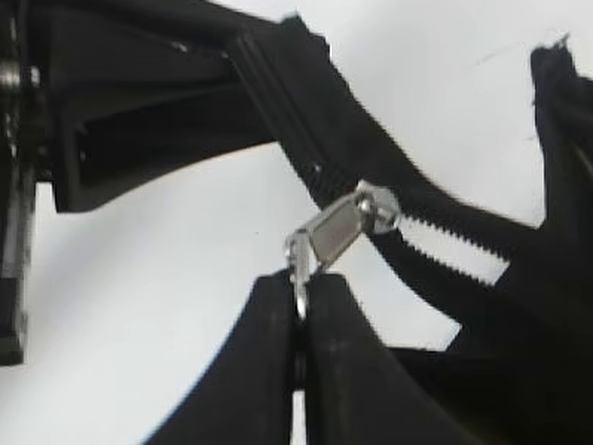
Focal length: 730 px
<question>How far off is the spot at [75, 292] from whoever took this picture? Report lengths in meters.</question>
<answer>0.440 meters</answer>
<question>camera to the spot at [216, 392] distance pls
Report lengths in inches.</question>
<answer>3.3 inches</answer>
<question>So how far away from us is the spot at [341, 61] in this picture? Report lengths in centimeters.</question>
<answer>41.0 centimeters</answer>
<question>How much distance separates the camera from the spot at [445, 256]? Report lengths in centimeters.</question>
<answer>35.4 centimeters</answer>
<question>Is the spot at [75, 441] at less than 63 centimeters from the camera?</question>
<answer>yes</answer>
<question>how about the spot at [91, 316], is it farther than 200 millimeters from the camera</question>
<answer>yes</answer>
